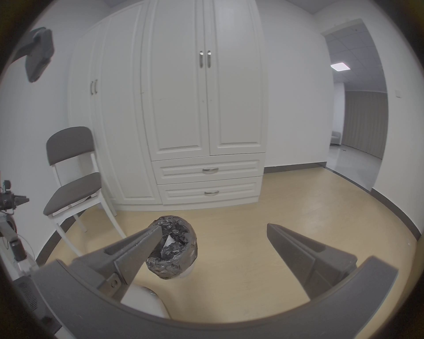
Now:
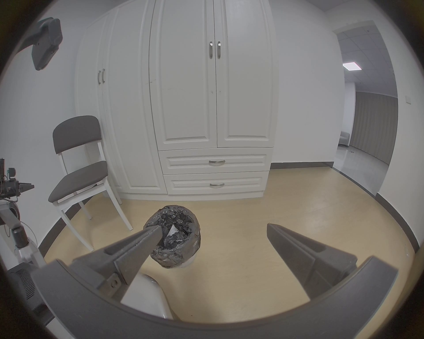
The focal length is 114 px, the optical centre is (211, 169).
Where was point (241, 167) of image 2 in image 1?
[234, 174]
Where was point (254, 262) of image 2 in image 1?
[253, 268]
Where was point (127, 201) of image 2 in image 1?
[122, 212]
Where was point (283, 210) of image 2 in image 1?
[279, 214]
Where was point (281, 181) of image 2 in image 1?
[275, 185]
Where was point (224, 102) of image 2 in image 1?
[215, 111]
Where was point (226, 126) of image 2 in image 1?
[217, 134]
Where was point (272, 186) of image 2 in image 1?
[267, 190]
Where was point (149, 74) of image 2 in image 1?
[140, 85]
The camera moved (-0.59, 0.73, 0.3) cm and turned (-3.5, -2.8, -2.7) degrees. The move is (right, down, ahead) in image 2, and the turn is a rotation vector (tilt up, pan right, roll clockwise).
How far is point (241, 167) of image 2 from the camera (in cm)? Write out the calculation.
Match in image 1: (234, 174)
Lens distortion: small
Without the rotation = (234, 174) rotated by (3.5, 2.8, 2.7) degrees = (240, 168)
Shift in x = 240 − 241 = -1 px, too small to triangulate
Depth ≈ 79.2 cm
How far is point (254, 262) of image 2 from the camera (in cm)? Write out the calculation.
Match in image 1: (253, 268)
Lens distortion: too large to triangulate
Depth ≈ 46.6 cm
